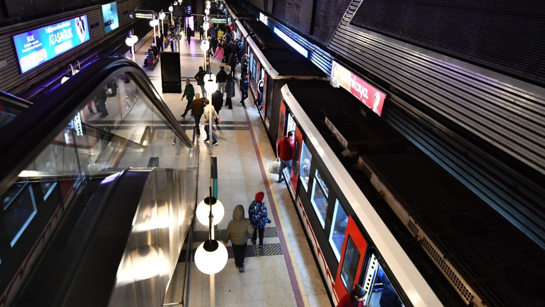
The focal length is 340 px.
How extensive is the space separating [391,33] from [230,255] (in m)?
5.32

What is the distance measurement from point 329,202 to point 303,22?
9.23 meters

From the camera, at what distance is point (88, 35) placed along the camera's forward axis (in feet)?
54.8

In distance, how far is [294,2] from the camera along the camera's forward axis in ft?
48.0

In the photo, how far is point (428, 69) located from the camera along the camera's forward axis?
17.8 feet

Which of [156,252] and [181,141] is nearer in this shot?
[156,252]

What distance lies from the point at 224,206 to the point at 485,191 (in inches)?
193

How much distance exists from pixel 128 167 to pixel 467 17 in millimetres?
4851

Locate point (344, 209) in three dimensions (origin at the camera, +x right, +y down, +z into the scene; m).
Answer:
(0.98, 0.76, 4.58)

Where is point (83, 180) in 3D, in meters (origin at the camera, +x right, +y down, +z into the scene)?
(-1.27, 0.18, 2.32)

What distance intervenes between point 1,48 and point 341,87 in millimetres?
9236

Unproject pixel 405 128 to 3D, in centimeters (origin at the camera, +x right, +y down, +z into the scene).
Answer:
(241, -45, 605)

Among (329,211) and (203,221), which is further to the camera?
(329,211)

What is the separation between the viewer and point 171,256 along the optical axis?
4.10 m

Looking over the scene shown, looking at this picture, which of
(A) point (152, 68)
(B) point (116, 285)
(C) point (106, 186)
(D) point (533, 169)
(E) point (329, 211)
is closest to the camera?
(B) point (116, 285)

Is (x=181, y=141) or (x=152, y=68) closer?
(x=181, y=141)

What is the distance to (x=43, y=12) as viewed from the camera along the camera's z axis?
487 inches

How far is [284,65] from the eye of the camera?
10.4m

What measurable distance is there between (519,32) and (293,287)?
4658 millimetres

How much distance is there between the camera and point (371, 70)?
7408 mm

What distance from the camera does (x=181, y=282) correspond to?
17.9ft

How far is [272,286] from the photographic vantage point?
544 cm

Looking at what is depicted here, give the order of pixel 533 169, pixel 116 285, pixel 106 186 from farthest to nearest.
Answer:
pixel 533 169
pixel 106 186
pixel 116 285
